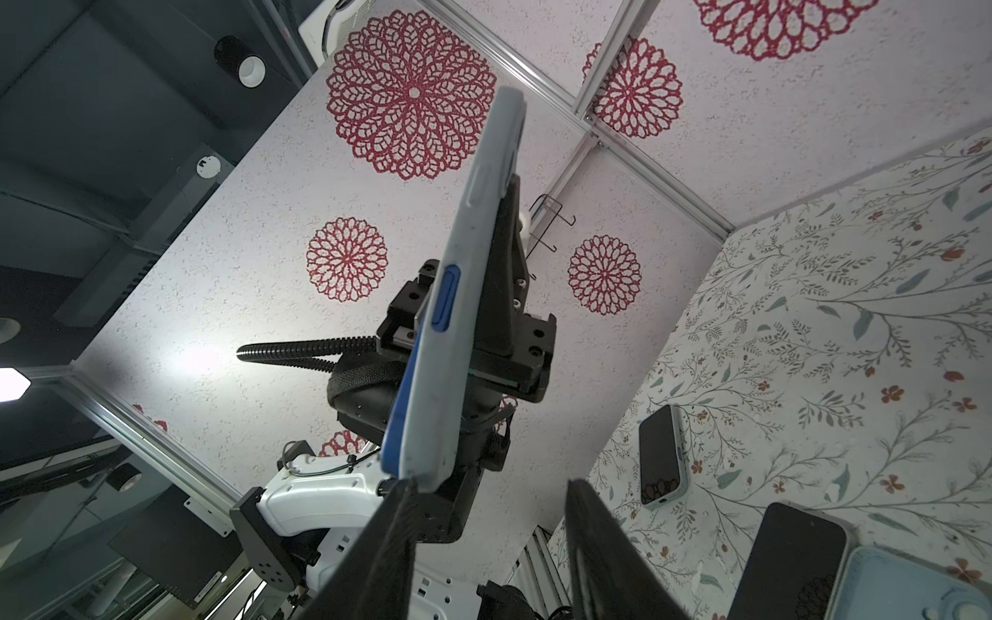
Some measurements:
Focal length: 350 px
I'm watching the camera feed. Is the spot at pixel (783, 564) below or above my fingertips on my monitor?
Below
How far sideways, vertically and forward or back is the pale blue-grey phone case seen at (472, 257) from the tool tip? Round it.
Left by 0 inches, up by 2 inches and forward by 2 inches
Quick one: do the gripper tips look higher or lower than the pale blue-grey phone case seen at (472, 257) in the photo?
Lower
